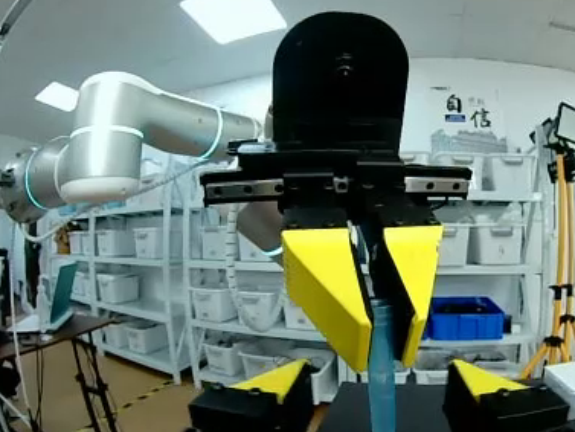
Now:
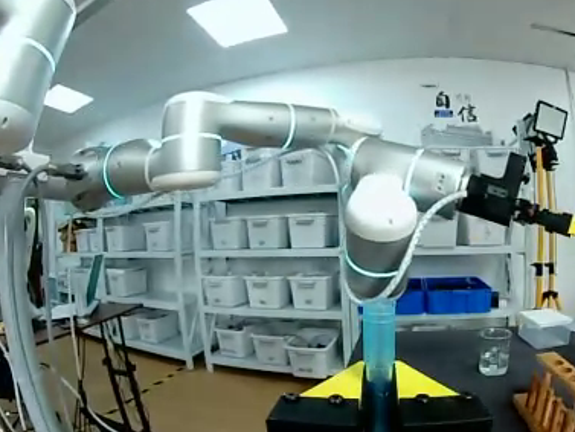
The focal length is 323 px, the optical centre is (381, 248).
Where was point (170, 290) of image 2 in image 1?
[160, 300]
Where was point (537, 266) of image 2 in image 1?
[556, 289]
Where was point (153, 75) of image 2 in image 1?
[149, 74]
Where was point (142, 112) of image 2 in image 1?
hidden
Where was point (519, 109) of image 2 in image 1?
[538, 113]
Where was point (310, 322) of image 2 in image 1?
[304, 343]
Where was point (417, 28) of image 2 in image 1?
[426, 24]
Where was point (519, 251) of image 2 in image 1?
[535, 271]
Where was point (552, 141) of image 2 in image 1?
[574, 148]
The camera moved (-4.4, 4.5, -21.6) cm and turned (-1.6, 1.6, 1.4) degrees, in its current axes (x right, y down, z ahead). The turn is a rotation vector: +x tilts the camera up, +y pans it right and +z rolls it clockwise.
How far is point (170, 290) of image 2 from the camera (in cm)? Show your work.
In image 1: (160, 300)
Lens distortion: too large to triangulate
Depth by eye ≈ 265.2 cm
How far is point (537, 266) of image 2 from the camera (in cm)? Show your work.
In image 1: (556, 289)
Lens distortion: too large to triangulate
Depth by eye ≈ 182.1 cm
